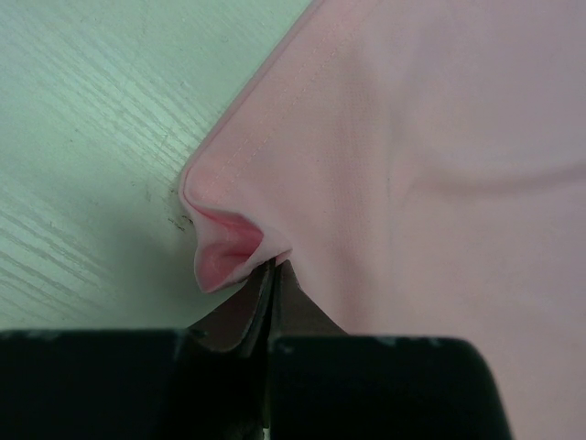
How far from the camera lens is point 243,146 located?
147 millimetres

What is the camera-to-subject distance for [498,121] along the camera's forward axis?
0.20 metres

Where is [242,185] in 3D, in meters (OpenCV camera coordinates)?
(-0.020, -0.016, 0.149)

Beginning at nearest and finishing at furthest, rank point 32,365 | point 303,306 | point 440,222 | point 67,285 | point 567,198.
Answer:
point 32,365 < point 303,306 < point 67,285 < point 440,222 < point 567,198

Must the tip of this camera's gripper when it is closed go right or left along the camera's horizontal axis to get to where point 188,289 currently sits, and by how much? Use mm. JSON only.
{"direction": "left", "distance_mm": 36}

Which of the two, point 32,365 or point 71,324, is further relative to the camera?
point 71,324

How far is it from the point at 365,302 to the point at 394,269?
23 mm

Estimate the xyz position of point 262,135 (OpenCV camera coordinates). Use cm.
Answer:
(-1.2, -3.7, 14.9)

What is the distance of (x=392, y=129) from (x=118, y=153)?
0.12 m

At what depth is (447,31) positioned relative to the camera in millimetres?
181

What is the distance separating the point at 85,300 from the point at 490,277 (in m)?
0.21

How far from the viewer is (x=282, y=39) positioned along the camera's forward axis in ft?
0.48

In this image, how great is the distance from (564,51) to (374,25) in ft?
0.47

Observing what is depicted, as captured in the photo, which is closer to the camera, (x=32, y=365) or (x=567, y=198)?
(x=32, y=365)

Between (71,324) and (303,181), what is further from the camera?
(303,181)

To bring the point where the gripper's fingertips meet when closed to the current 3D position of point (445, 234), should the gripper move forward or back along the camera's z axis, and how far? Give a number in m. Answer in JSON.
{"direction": "forward", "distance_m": 0.045}

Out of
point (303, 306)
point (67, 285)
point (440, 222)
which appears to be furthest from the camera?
point (440, 222)

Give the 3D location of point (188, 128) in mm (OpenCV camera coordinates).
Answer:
(-39, -36, 137)

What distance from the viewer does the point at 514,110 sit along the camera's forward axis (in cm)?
20.6

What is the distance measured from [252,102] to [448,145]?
10.7 centimetres

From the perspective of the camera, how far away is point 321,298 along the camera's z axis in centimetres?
16.9

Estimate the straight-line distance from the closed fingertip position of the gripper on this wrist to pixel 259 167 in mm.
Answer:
42

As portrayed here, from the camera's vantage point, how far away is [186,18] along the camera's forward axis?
0.13 m

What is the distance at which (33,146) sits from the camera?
11.8 cm

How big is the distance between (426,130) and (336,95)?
0.176 ft

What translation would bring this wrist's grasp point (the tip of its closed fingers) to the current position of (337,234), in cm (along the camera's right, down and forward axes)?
(2.6, -1.2, 1.8)

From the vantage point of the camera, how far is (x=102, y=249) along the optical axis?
130 millimetres
